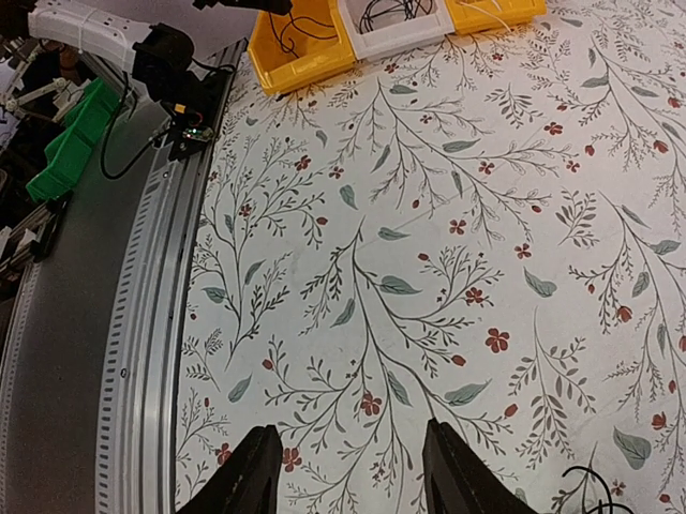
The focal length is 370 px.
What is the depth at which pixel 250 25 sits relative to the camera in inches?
23.64

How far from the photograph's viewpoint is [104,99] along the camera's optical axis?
27.89 inches

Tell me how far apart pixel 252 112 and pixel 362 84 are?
0.157 m

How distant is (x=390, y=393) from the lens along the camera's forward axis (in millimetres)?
235

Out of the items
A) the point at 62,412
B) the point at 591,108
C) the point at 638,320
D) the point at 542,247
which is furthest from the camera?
the point at 62,412

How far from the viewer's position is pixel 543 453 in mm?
179

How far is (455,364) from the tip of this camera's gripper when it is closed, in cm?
15.4

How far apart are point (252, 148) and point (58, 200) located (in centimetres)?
55.6

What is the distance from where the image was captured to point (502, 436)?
0.640ft

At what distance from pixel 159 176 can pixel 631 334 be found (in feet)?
1.876

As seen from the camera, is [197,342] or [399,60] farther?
[399,60]

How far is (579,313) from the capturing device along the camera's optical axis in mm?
209

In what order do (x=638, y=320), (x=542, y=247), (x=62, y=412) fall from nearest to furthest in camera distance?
(x=638, y=320) < (x=542, y=247) < (x=62, y=412)

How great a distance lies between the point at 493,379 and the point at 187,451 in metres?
0.257

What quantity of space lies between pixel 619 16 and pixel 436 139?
339 millimetres

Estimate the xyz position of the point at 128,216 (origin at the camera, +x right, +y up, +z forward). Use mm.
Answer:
(-315, 55, 467)

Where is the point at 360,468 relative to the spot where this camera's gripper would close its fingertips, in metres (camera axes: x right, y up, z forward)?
(0.010, -0.092, 0.124)

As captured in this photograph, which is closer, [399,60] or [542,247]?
[542,247]

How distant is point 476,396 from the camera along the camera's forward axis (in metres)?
0.213

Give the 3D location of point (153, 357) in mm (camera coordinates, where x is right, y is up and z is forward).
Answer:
(-195, -105, 329)

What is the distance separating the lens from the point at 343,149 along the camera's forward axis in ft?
1.173

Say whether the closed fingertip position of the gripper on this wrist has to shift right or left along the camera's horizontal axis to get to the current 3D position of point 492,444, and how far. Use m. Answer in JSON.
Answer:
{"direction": "right", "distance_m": 0.091}

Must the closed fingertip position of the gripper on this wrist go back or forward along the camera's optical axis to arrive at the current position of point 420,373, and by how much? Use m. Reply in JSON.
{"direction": "forward", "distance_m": 0.141}

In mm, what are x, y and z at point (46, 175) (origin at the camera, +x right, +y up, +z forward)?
(-624, 166, 577)

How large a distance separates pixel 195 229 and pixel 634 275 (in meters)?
0.419

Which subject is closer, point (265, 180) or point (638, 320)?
point (638, 320)

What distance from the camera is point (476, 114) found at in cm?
31.7
